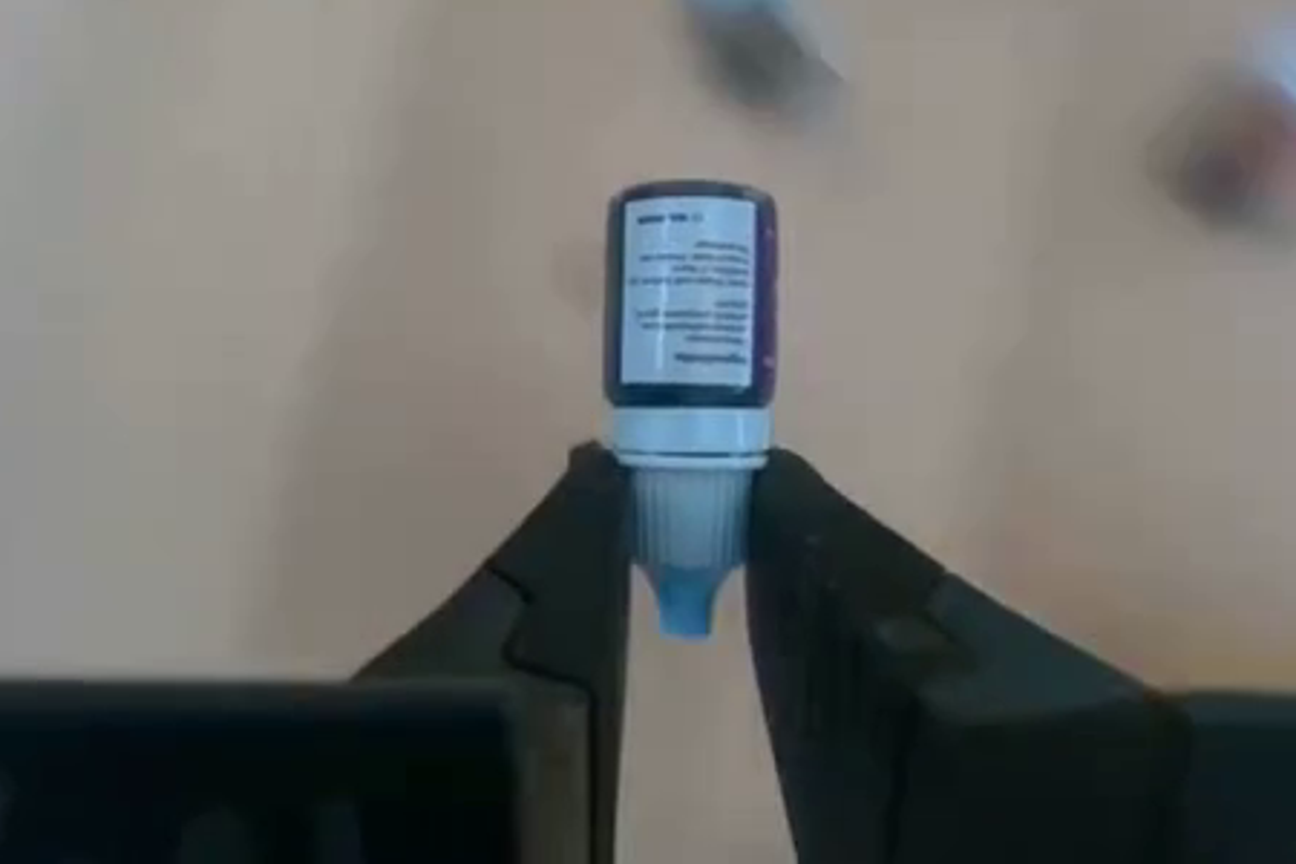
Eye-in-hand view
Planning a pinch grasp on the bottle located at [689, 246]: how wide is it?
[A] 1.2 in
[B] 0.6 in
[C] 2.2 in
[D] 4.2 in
[B] 0.6 in
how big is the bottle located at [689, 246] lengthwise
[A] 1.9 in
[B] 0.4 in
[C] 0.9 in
[A] 1.9 in
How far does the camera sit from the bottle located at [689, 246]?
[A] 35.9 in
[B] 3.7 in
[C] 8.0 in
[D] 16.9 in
[B] 3.7 in
